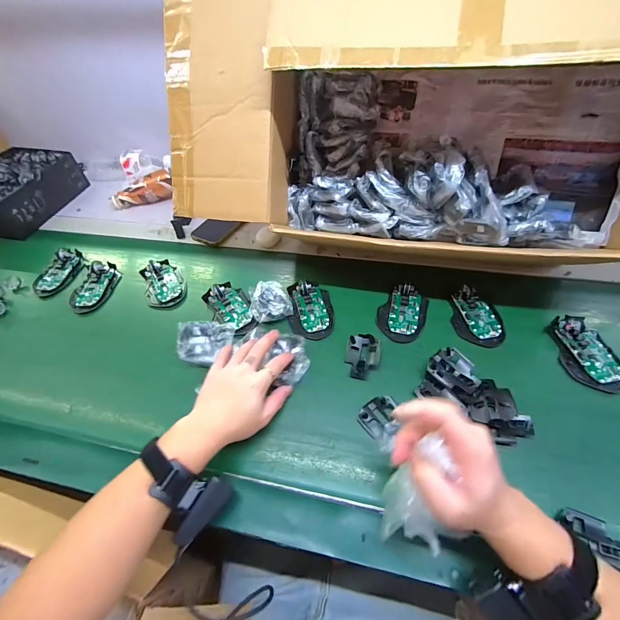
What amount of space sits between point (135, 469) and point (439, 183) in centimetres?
52.3

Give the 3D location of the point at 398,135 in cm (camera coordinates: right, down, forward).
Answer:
(15.1, -29.7, 54.4)

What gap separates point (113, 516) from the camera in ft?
0.946

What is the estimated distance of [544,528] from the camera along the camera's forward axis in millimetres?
276

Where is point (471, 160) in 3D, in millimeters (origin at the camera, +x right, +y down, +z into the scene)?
(244, -226, 482)

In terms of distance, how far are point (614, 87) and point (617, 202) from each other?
0.165 meters

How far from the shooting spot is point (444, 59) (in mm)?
347

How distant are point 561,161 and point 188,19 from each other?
587mm

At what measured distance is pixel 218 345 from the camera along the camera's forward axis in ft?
1.591

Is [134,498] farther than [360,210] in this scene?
No

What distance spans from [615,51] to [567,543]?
458 millimetres

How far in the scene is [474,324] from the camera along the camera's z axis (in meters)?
0.490

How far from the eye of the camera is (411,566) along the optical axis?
333 millimetres

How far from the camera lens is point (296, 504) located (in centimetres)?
36.7

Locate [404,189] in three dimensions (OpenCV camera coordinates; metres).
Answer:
(0.149, -0.192, 0.505)

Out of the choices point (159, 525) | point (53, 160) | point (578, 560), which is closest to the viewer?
point (578, 560)

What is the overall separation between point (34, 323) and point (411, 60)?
0.708 m

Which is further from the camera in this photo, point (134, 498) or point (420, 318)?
point (420, 318)

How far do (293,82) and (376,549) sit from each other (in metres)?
0.632

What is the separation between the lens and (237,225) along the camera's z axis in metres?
0.692

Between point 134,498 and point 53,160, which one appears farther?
point 53,160

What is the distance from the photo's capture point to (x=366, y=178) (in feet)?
1.654

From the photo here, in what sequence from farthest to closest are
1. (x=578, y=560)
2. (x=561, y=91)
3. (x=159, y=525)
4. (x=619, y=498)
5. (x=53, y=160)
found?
(x=53, y=160)
(x=561, y=91)
(x=619, y=498)
(x=159, y=525)
(x=578, y=560)
